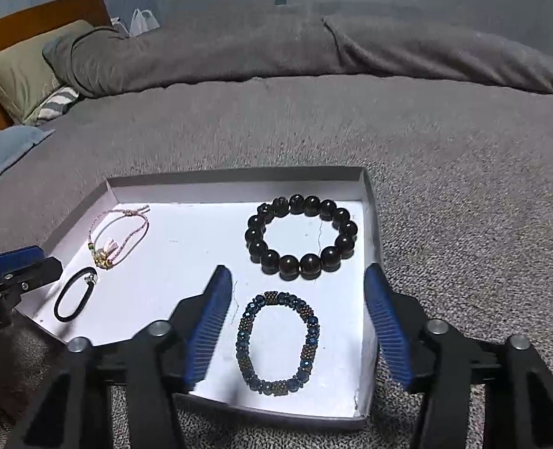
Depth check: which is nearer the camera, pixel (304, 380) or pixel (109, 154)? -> Pixel (304, 380) is nearer the lens.
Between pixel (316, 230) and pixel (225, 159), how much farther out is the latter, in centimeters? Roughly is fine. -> 12 cm more distance.
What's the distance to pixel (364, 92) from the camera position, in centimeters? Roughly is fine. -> Maybe 46 cm.
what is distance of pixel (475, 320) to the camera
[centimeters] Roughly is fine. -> It's 15 cm away.
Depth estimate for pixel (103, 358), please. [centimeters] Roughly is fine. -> That's 7 cm.
